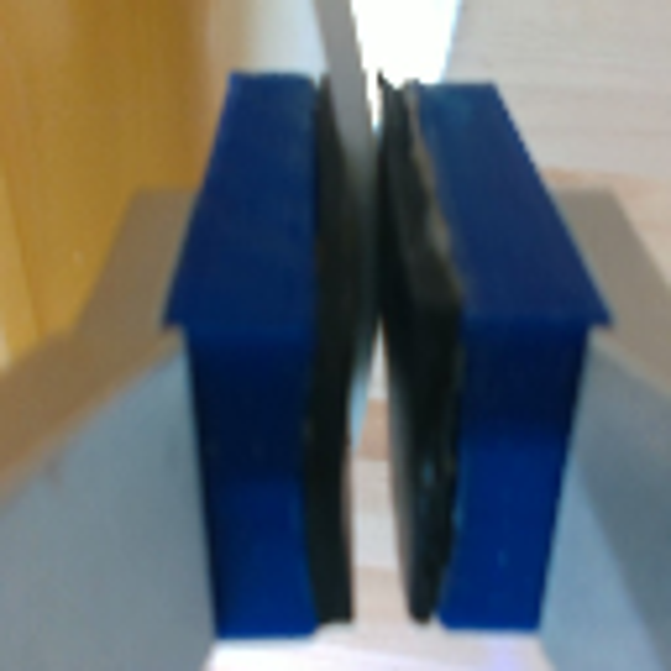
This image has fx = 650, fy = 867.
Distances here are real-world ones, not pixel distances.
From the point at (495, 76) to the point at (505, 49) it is 0.8 cm.
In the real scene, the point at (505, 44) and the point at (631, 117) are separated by 5.4 cm, point to point.
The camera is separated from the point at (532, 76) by 24.3 cm.
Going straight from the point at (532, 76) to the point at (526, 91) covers 0.5 cm.
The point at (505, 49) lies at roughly 23.9 cm from the camera.
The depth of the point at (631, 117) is 24.8 cm.
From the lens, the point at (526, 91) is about 24.7 cm away.
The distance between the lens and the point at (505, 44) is 23.8 cm.
